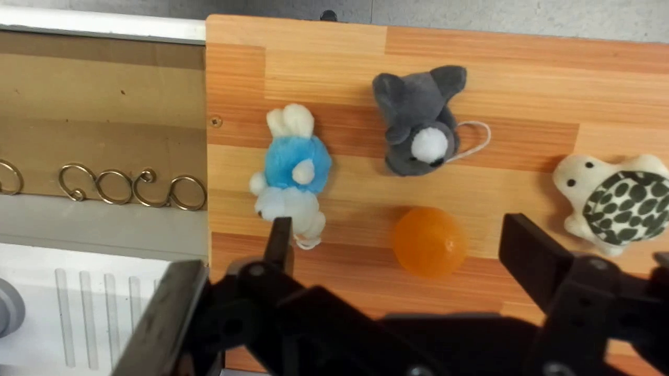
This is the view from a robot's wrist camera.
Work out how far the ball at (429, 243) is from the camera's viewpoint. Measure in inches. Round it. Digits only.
9
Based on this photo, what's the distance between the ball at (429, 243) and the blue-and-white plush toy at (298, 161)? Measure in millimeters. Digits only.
95
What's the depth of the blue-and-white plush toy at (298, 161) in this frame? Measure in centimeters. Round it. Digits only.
22
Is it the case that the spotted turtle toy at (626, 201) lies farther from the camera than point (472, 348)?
Yes
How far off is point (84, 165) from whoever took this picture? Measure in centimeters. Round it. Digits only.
36
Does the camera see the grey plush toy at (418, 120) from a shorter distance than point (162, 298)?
No
